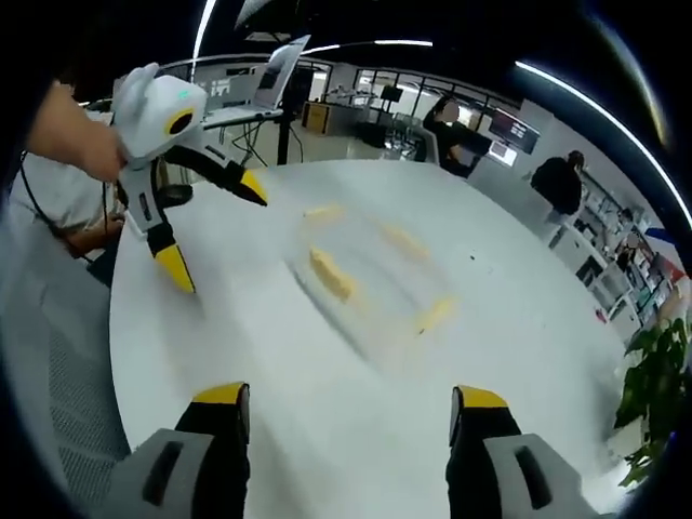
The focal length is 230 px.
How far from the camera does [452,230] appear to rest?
0.472 m

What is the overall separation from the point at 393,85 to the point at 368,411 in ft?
20.174

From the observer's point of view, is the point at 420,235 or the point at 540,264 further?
the point at 540,264

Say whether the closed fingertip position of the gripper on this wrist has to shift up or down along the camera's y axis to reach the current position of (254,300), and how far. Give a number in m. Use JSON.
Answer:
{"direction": "up", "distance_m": 0.029}

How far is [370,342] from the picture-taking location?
24.0 centimetres

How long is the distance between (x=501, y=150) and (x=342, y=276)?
3075mm

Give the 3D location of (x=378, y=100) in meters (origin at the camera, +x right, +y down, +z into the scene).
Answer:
(0.721, -4.047, 3.992)

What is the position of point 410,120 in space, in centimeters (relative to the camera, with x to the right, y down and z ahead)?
(136.1, -339.6, 393.3)

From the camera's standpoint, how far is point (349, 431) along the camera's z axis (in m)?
0.169

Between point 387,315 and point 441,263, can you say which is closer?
point 387,315

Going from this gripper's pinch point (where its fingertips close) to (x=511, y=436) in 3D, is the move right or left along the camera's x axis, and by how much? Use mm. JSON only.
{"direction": "right", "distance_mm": 47}

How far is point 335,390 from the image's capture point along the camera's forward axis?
19.5cm

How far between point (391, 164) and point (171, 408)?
0.884 metres

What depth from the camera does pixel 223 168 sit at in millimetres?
196

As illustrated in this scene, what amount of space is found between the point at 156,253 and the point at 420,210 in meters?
0.513

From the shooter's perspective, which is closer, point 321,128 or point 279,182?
point 279,182

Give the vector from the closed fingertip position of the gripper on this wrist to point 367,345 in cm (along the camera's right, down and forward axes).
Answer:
(1.0, 1.7, 10.9)

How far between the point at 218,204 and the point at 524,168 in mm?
5031

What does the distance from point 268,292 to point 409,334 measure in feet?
0.570

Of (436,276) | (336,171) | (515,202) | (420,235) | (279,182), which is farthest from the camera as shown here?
(515,202)

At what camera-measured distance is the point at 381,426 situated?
0.579 feet

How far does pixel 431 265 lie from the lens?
36.0 centimetres

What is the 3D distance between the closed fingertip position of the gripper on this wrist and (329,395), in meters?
0.088

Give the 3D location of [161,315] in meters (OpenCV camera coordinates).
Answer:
(-0.219, 0.044, 0.200)

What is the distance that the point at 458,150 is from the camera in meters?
1.466

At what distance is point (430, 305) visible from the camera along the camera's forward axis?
0.968 feet

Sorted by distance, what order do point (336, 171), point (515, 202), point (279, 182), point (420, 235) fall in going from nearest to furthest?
point (420, 235), point (279, 182), point (336, 171), point (515, 202)
